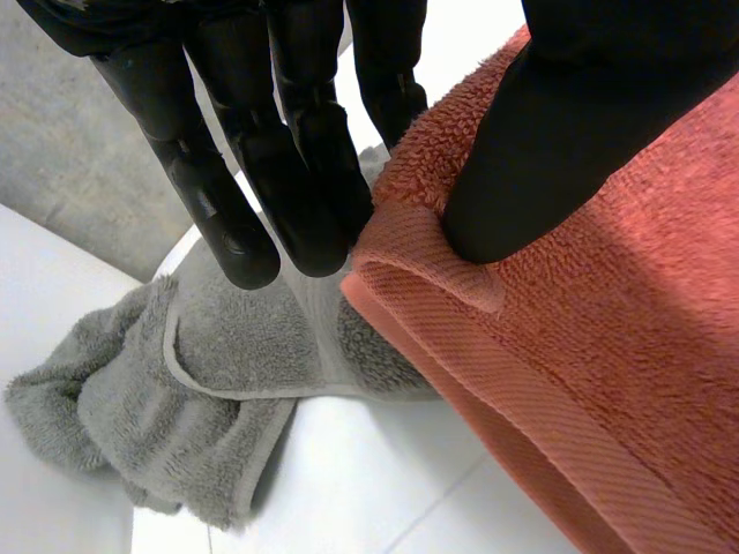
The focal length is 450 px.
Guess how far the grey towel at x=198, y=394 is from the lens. 26cm
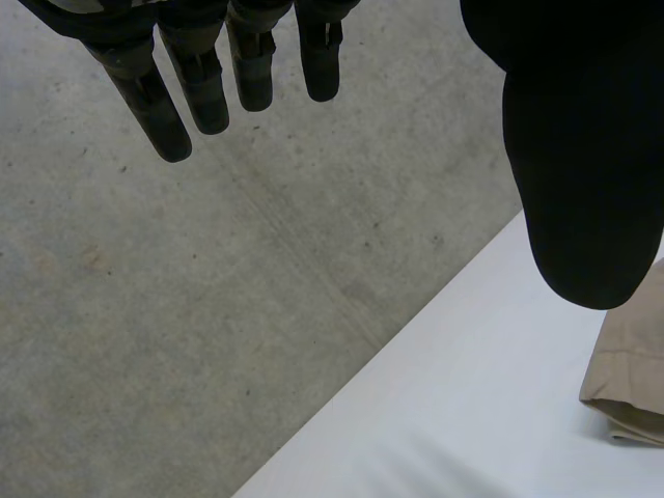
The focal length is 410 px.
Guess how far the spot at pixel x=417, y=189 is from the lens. 75cm
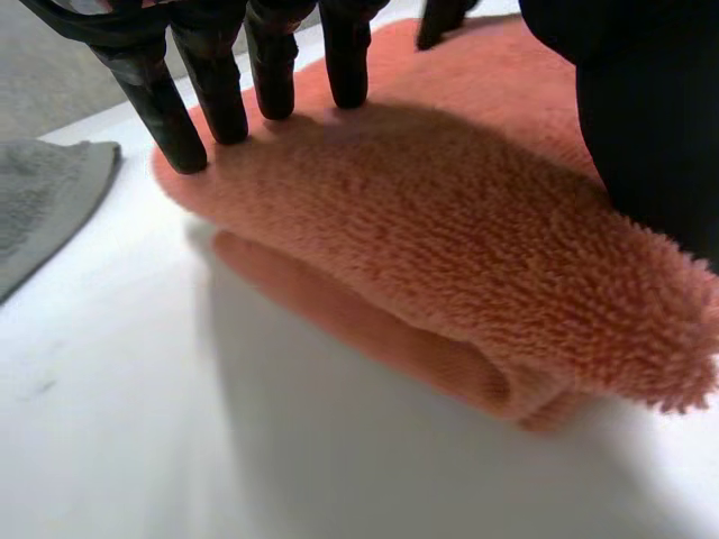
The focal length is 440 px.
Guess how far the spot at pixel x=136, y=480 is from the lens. 12cm
